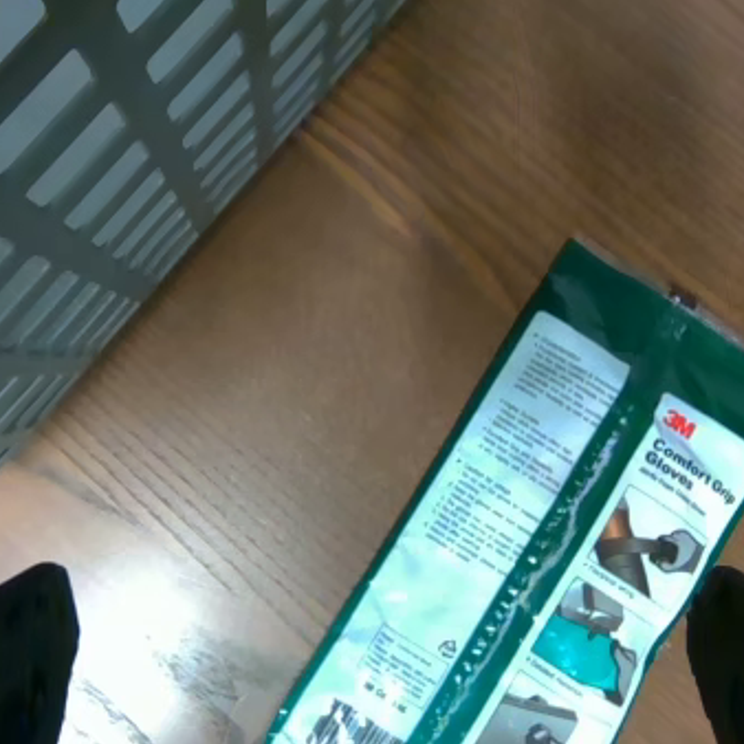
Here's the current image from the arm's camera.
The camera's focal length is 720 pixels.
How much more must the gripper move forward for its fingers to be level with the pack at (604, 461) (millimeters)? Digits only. 205
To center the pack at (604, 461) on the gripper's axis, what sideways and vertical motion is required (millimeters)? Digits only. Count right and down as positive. (105, 118)
